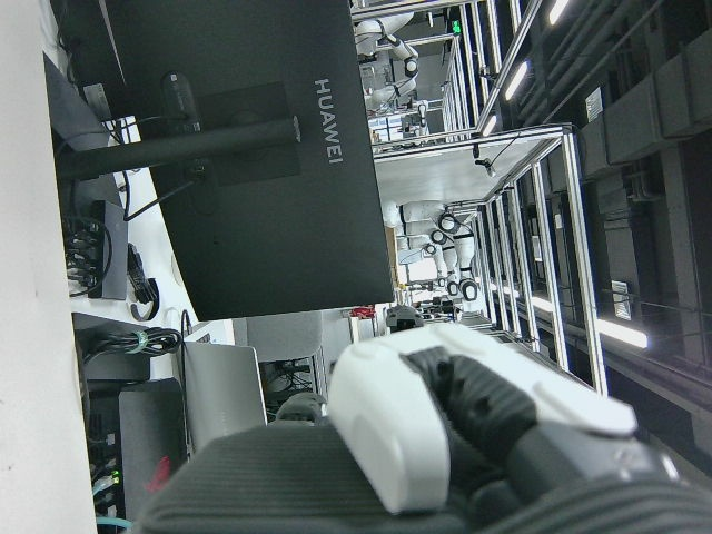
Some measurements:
How much distance separates the camera from pixel 17,388, in mm?
479
Can you tell me whether pixel 230,332 or pixel 385,492 is closer to the camera?
pixel 385,492
Compute the depth of pixel 256,277 in camera coordinates. Give it in mm.
797
Figure out whether pixel 283,452 or pixel 21,31 is nearer the camera.
pixel 283,452
How far is pixel 376,445 from where the picture was taken, in mm?
90
